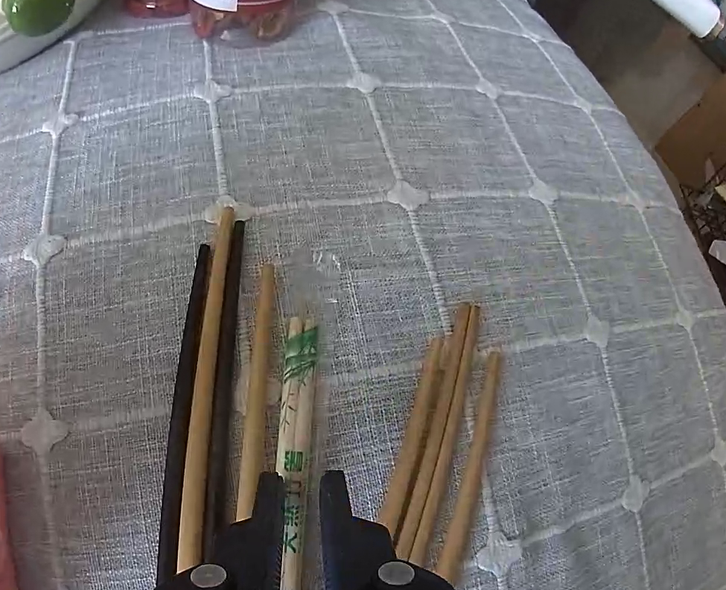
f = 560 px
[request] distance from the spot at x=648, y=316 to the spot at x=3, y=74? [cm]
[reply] That's roughly 35.9 cm.
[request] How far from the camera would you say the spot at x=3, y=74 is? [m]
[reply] Close to 0.173 m.
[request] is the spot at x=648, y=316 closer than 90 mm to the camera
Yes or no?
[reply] no
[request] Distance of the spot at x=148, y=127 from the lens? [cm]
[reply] Close to 17.8 cm.
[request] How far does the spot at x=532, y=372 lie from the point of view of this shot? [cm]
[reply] 16.8 cm.
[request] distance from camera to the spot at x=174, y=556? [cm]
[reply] Roughly 11.1 cm from the viewpoint.
